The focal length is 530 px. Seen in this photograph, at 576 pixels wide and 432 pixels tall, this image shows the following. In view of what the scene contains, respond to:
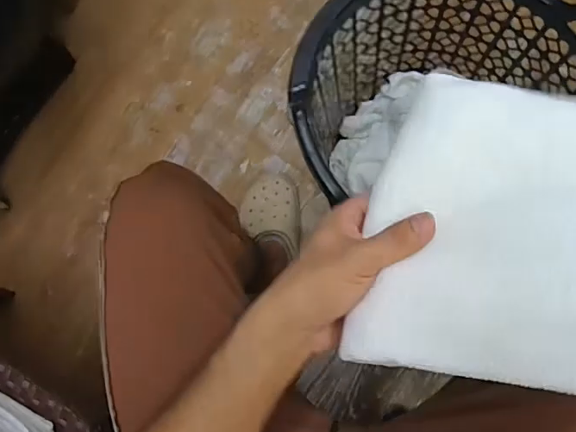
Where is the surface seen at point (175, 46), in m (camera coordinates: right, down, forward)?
(-0.240, -0.347, 1.037)

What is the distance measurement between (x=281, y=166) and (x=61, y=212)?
1.504ft

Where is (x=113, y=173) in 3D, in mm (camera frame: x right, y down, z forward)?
(-345, -85, 1000)

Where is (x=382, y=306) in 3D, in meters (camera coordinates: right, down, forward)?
(0.059, 0.057, 0.323)

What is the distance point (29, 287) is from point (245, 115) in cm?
56.2

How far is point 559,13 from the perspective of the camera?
0.66 metres

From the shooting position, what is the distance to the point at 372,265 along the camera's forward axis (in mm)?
327

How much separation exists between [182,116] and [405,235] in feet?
2.51

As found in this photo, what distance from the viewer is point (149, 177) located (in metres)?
0.53

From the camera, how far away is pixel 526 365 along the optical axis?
0.889 ft

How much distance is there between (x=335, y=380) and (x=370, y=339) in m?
0.64

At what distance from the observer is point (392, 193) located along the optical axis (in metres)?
0.35

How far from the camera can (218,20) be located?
1050 millimetres

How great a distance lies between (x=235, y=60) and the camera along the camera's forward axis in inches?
40.87

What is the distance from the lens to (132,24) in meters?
1.06

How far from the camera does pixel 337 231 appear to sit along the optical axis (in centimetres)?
35.5
